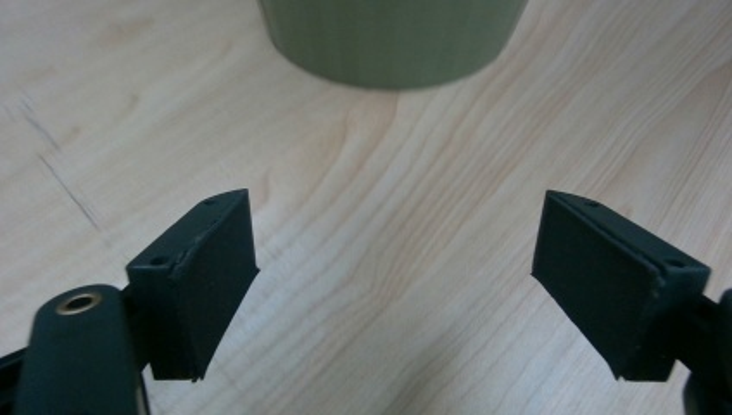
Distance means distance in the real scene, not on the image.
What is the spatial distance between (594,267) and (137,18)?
0.979 feet

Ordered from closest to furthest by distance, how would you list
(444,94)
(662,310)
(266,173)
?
(662,310)
(266,173)
(444,94)

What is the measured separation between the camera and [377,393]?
13.1 cm

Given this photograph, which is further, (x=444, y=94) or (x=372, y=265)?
(x=444, y=94)

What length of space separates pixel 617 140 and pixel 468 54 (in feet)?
0.293

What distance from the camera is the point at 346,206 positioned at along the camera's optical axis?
0.171 metres

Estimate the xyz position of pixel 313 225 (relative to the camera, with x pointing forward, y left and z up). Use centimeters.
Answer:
(16.6, 2.3, -0.8)

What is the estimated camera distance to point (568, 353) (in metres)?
0.138

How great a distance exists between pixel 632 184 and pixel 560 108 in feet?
0.180

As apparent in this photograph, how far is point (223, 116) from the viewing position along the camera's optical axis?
0.201 m

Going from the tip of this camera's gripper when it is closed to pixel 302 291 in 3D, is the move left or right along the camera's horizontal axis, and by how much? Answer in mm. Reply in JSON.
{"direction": "left", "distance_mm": 35}

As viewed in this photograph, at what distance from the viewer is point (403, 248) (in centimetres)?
16.1

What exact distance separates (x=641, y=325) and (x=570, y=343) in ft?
0.263

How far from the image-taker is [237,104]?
0.673 feet

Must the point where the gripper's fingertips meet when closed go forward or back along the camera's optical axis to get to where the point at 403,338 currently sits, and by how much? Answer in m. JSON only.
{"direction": "forward", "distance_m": 0.030}

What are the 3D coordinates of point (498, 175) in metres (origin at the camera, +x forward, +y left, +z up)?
(0.181, -0.064, 0.016)

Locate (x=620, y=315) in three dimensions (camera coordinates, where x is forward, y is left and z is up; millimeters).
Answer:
(74, -51, -22)

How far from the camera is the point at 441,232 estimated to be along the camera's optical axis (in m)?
0.165

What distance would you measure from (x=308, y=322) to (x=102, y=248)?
9.6 cm

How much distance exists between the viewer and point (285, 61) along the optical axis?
225 mm

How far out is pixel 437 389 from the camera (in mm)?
132

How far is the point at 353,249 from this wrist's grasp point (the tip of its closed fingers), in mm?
54

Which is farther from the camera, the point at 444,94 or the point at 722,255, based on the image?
the point at 444,94

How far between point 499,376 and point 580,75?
0.593 ft

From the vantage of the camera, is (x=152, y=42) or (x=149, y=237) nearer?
(x=149, y=237)

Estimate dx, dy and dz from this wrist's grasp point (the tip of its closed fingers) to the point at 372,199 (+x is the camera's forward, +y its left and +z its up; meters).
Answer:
(0.062, 0.007, 0.006)

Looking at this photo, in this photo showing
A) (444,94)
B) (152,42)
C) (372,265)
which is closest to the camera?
(372,265)
